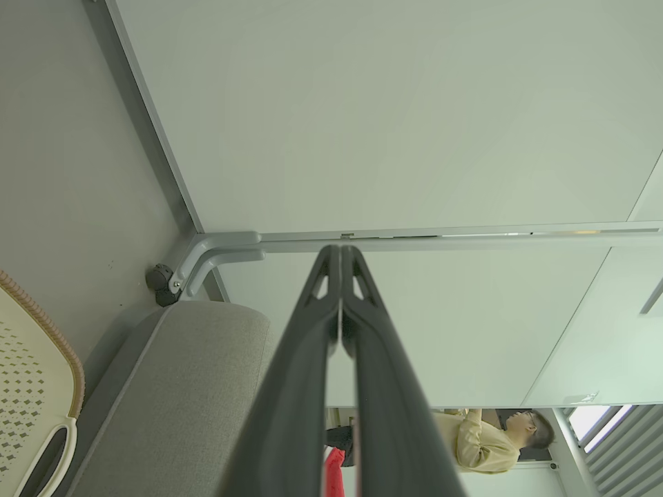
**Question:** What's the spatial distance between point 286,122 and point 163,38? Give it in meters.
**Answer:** Somewhere around 0.287 meters.

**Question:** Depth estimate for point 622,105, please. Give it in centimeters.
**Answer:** It's about 67.5 centimeters away.

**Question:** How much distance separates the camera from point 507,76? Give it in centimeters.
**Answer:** Point 507,76 sits about 65.0 centimeters away.

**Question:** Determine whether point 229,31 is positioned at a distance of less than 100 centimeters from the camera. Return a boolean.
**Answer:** True

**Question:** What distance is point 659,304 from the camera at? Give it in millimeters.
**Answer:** 1082 millimeters or so.

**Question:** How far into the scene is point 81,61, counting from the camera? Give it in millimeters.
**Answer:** Close to 612 millimeters.

